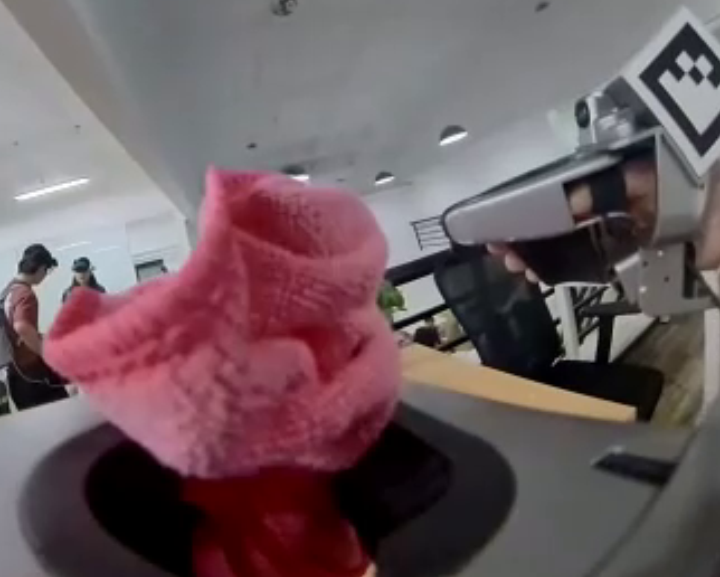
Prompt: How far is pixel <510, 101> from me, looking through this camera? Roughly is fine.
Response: About 5.35 metres

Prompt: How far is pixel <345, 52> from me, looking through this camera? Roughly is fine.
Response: About 3.60 metres

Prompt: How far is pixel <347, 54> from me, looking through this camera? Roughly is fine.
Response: About 3.64 metres

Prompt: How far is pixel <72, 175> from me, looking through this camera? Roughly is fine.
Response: About 3.83 metres

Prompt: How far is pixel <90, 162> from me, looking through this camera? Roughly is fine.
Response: About 3.83 metres

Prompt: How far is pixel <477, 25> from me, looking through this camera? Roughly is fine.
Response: About 3.79 metres

